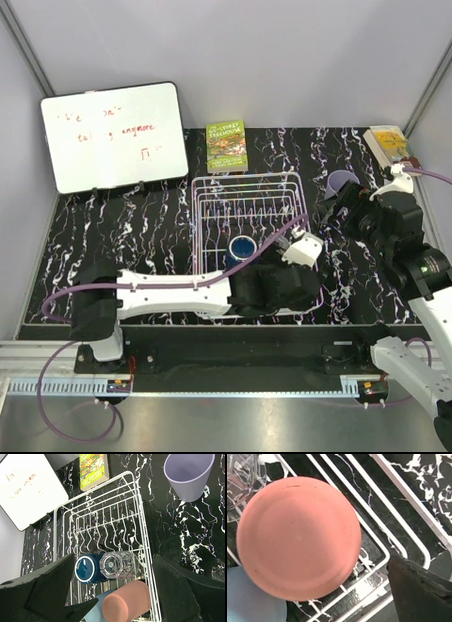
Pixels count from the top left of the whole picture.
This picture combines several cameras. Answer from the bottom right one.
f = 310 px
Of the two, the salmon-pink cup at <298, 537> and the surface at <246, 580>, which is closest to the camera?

The salmon-pink cup at <298, 537>.

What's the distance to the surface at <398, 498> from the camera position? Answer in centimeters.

30.1 centimeters.

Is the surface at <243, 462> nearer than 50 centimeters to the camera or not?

Yes.

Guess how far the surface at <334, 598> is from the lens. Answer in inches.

11.6 inches.

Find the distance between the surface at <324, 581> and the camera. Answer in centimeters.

14.6 centimeters.

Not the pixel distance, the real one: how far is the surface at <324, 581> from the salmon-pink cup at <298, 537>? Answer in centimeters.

2.5 centimeters.

